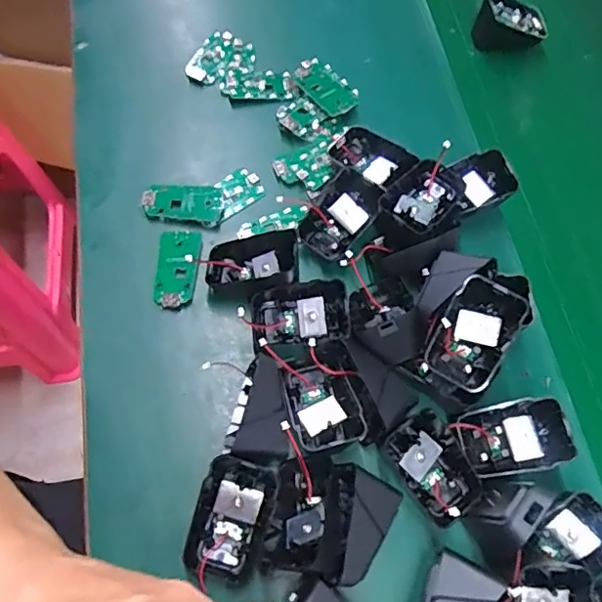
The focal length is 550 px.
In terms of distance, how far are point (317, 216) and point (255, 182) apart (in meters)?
0.064

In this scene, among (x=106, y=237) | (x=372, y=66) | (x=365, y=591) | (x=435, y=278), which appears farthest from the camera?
(x=372, y=66)

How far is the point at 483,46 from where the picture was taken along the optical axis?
1.868 ft

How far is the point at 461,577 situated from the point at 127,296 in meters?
0.291

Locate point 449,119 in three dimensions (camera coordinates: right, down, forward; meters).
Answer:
(0.134, -0.164, 0.495)

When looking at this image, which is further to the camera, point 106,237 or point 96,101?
point 96,101

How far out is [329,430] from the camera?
1.171ft

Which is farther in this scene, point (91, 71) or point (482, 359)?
point (91, 71)

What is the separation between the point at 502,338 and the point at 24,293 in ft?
2.533

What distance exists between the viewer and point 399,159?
1.505ft

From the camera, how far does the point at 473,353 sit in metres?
0.371

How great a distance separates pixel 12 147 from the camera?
2.965ft

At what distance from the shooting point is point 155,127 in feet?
1.570

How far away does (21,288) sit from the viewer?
867mm

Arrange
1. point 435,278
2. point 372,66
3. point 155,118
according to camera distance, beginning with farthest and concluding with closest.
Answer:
point 372,66 > point 155,118 > point 435,278

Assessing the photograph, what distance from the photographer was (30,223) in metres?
1.299

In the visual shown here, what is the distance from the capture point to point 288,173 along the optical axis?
462 mm

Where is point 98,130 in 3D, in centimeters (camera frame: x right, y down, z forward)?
(-17.7, -14.9, 47.9)

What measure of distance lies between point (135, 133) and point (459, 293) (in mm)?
307

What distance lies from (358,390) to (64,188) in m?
0.898

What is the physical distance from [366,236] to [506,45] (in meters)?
0.286

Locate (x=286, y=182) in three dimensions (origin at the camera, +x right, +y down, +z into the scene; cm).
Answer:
(-1.2, -10.0, 46.4)

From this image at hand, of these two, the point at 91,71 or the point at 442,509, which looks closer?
the point at 442,509
